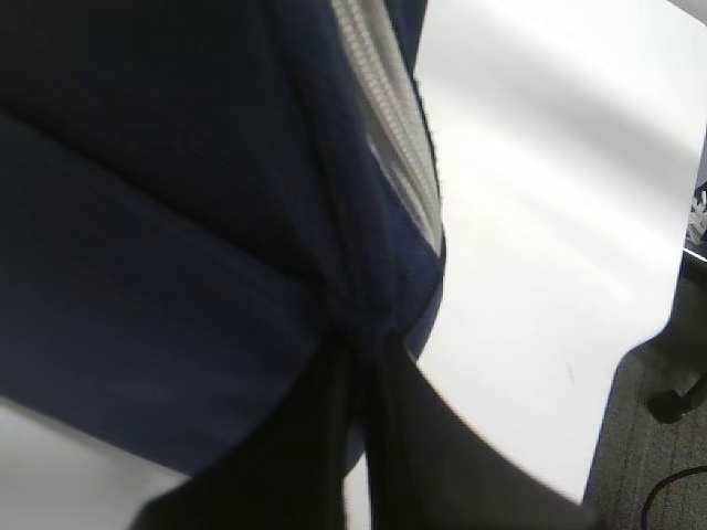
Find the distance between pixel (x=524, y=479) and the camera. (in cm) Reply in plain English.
From the lens, pixel (x=524, y=479) is about 6.7 centimeters away.
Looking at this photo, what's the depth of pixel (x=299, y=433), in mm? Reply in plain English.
Pixel (x=299, y=433) has a depth from the camera of 77 millimeters.
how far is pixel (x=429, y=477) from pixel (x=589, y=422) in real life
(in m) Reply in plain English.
Between pixel (x=589, y=422) and pixel (x=429, y=477), the distance is 0.221 meters.
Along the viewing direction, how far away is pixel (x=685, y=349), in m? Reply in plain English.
Looking through the camera, pixel (x=685, y=349) is about 1.125 meters away.
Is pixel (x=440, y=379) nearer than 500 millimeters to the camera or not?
Yes.
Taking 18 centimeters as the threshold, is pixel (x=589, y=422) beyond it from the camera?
Yes.
